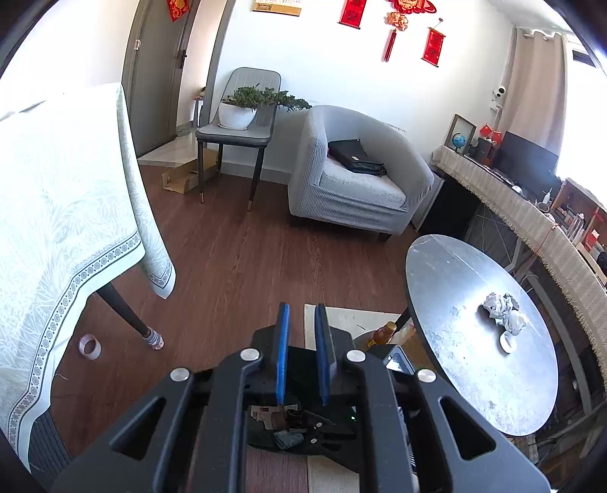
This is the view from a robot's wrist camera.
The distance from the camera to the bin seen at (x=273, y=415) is 526mm.
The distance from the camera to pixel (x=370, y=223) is 1212mm.
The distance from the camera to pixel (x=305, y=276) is 1023mm.
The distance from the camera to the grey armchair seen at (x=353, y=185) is 1070mm.
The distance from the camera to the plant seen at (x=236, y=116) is 1078mm.
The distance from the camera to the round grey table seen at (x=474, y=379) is 198mm.
